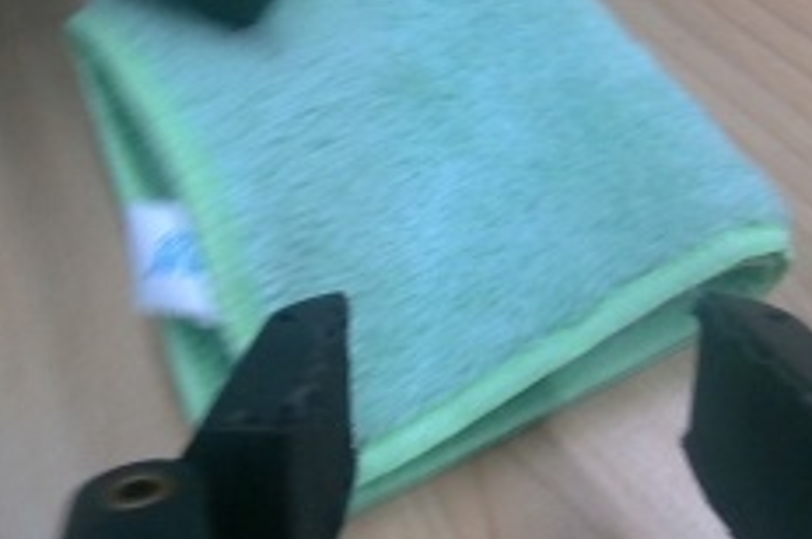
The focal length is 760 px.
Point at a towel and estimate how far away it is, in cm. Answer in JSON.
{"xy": [425, 148], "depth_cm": 16.4}
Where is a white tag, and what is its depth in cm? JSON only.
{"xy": [173, 278], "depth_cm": 15.9}
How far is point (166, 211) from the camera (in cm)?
16.5
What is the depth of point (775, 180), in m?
0.179
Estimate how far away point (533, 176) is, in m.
0.159
